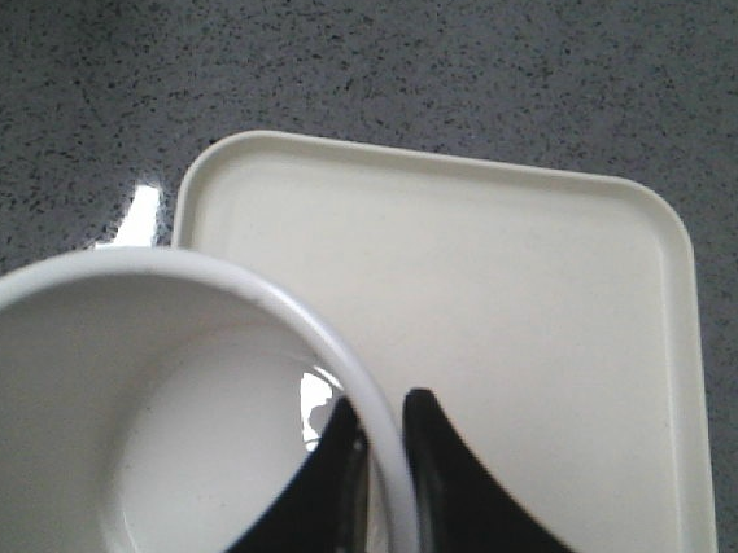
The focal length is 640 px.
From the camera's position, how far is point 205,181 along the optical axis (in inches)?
10.36

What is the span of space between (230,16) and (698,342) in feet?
0.823

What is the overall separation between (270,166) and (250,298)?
17.0 cm

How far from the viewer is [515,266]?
281mm

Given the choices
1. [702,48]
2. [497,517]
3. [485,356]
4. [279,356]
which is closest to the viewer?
[497,517]

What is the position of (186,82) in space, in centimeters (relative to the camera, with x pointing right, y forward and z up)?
(-7.9, 28.0, 8.5)

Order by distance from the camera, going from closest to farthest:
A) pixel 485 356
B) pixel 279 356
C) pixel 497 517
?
pixel 497 517
pixel 279 356
pixel 485 356

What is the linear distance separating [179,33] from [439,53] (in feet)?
0.389

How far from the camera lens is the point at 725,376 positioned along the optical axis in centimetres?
28.6

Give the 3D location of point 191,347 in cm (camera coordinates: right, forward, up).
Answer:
(-4.2, 15.4, -1.7)

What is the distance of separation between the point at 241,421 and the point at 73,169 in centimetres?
16.0

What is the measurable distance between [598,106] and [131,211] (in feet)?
0.726

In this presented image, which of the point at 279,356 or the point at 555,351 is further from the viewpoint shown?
the point at 555,351

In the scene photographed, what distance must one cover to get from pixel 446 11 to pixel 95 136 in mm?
172

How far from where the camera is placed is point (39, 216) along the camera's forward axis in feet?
0.838

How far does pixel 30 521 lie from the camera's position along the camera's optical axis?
133 millimetres

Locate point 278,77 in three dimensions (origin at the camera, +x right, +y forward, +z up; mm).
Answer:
(-41, 287, 90)

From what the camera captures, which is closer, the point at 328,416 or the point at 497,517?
the point at 497,517

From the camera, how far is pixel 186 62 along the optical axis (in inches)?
11.10

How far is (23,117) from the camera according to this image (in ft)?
0.867

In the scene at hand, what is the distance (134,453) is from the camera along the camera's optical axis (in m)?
0.154

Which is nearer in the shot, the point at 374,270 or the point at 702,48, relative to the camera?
the point at 374,270

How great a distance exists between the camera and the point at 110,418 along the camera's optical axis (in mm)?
150
